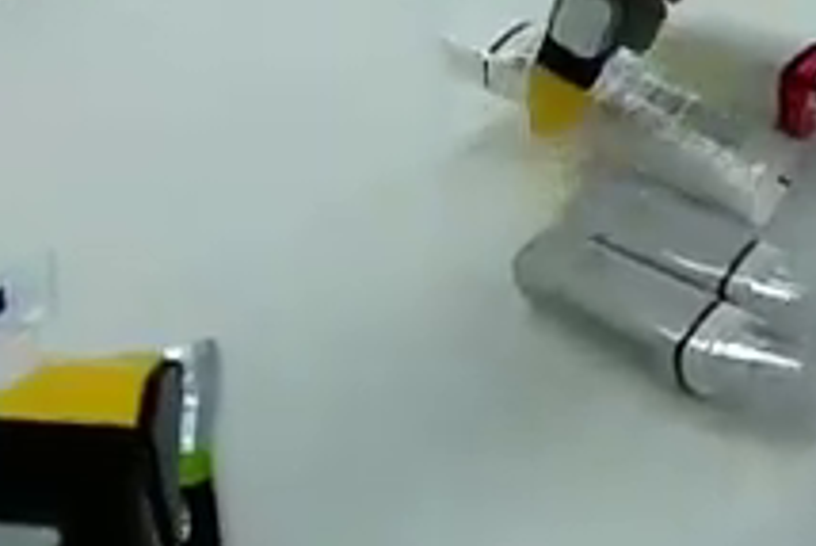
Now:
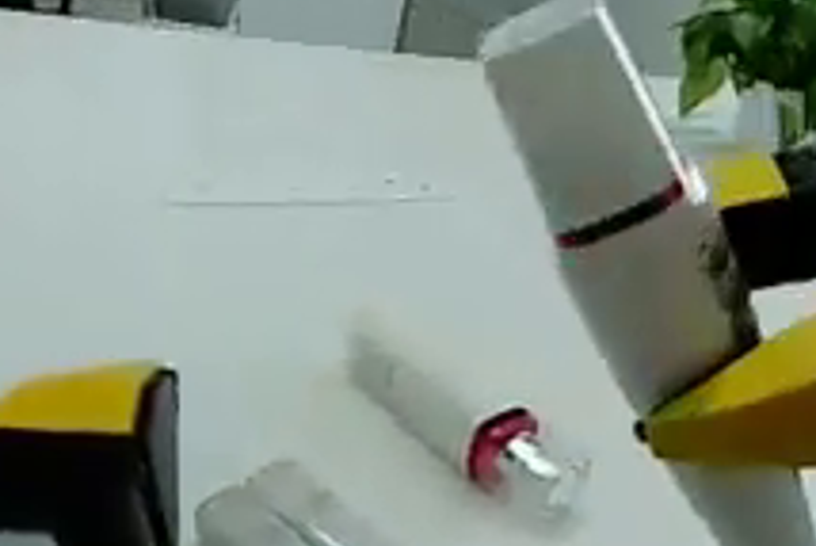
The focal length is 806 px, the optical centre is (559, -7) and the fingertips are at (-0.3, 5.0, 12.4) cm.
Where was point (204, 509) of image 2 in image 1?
[516, 265]
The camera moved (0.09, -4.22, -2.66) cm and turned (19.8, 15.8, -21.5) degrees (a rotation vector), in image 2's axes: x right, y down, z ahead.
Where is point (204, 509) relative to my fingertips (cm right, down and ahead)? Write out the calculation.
In image 1: (516, 265)
Lens distortion: too large to triangulate
Estimated depth ≈ 25.0 cm
Right of the camera ≈ -14.2 cm
Down from the camera ≈ 20.6 cm
Offset = (right, down, depth) - fingertips = (-14.2, 20.6, 25.0) - (-0.3, 5.0, 12.4) = (-13.9, 15.6, 12.6) cm
If I closed now, would that point be between the fingertips? no
